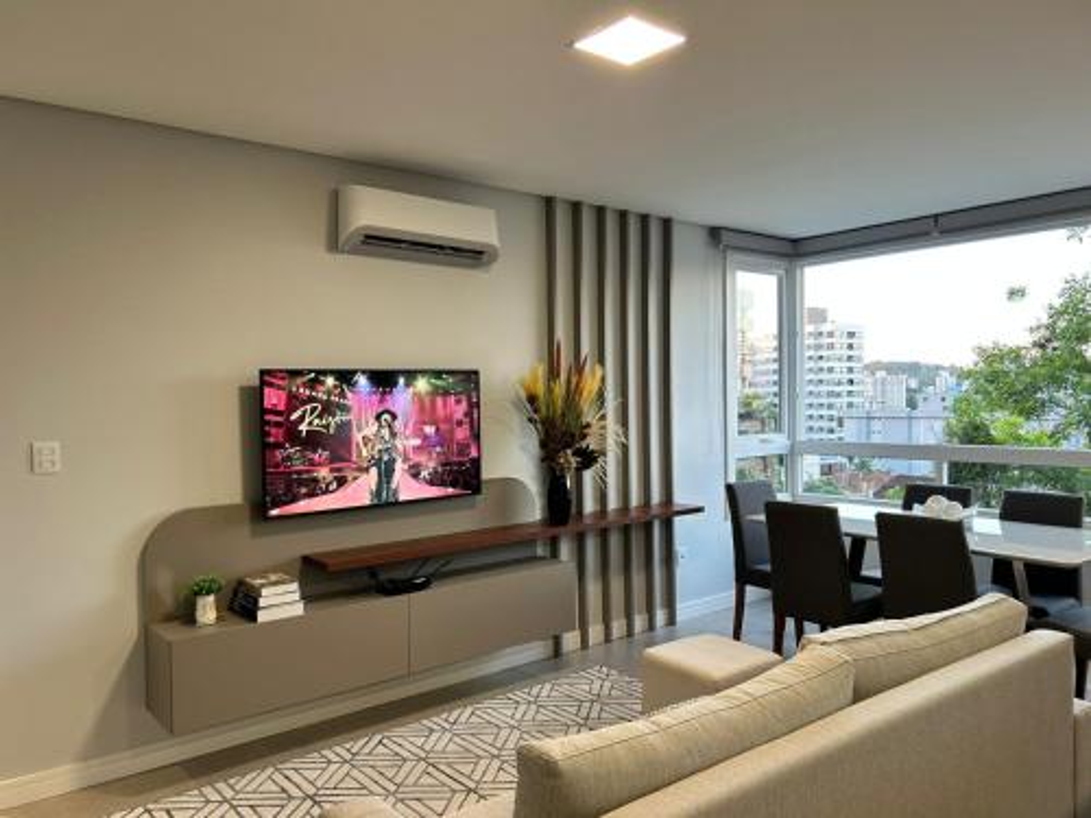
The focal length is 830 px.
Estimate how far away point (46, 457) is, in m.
3.006
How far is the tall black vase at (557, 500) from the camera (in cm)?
426.6
